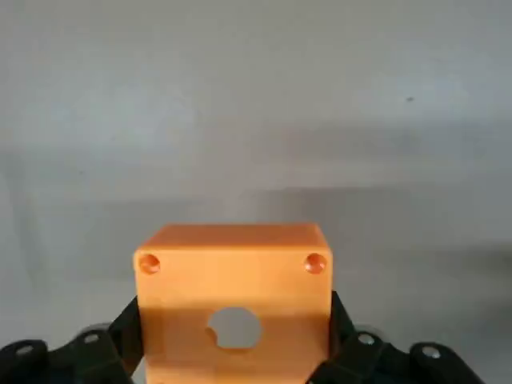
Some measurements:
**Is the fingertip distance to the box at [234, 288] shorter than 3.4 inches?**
yes

